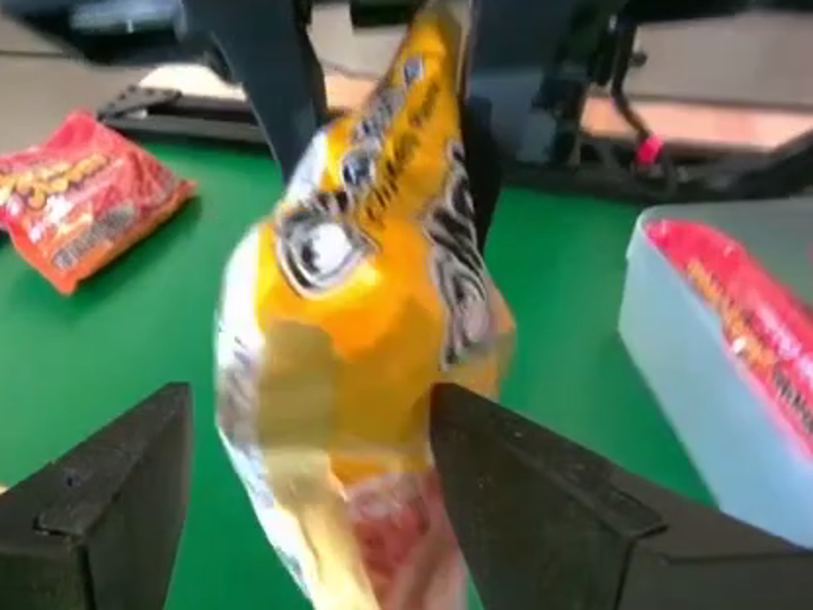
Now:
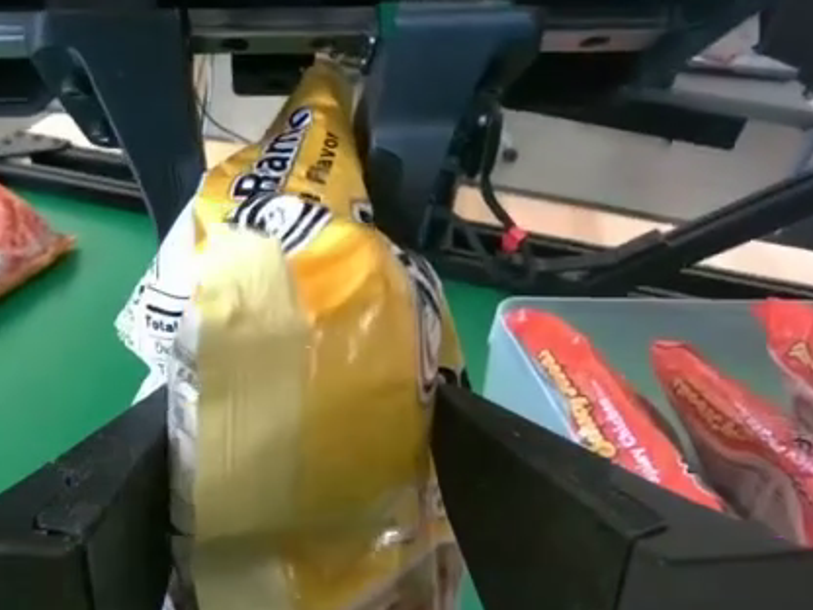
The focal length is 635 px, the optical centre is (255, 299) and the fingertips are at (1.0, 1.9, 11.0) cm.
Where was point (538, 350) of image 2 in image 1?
[685, 262]
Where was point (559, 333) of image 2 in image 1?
[709, 243]
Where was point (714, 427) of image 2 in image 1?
out of view
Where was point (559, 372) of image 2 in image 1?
[710, 283]
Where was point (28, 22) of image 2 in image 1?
[175, 3]
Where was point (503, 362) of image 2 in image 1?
[644, 277]
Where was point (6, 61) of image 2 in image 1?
[157, 31]
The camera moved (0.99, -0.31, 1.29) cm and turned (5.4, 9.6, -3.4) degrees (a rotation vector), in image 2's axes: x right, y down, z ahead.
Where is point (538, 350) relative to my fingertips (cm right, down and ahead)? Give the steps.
Match in image 1: (685, 262)
Lens distortion: small
Corrected for the turn = (685, 262) rotated by (-5.4, -9.6, 3.4) degrees = (544, 343)
Parallax in y = 343 - 350 = -7 px, too small to triangulate
Estimated depth: about 29.1 cm
Right of the camera = (x - centre x) * depth / focal length = (538 - 255) * 29.1 / 635 = 13.0 cm
Down from the camera = (y - centre y) * depth / focal length = (350 - 299) * 29.1 / 635 = 2.3 cm
From the fingertips = (right, down, depth) - fingertips = (13.0, 2.3, 29.1) - (1.0, 1.9, 11.0) = (12.0, 0.4, 18.1) cm
Between the fingers? no
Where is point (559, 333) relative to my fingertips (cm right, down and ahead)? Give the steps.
Match in image 1: (709, 243)
Lens distortion: small
Corrected for the turn = (709, 243) rotated by (-5.4, -9.6, 3.4) degrees = (564, 327)
Parallax in y = 327 - 333 = -6 px, too small to triangulate
Estimated depth: about 29.2 cm
Right of the camera = (x - centre x) * depth / focal length = (559 - 255) * 29.2 / 635 = 14.0 cm
Down from the camera = (y - centre y) * depth / focal length = (333 - 299) * 29.2 / 635 = 1.6 cm
From the fingertips = (right, down, depth) - fingertips = (14.0, 1.6, 29.2) - (1.0, 1.9, 11.0) = (13.0, -0.3, 18.2) cm
Between the fingers? no
